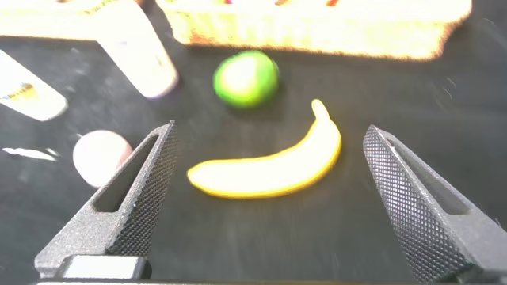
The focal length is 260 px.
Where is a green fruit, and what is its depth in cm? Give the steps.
Location: (245, 80)
Edge pixels: (217, 94), (276, 65)
Size in the image = sqrt((276 - 217)^2 + (94 - 65)^2) = 66 px
Physical size: about 8.2 cm
Distance from the camera = focal length * physical size / size in the image = 260 * 8.2 / 66 = 32.3 cm
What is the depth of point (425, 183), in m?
0.091
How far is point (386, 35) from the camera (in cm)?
32.5
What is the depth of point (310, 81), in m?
0.354
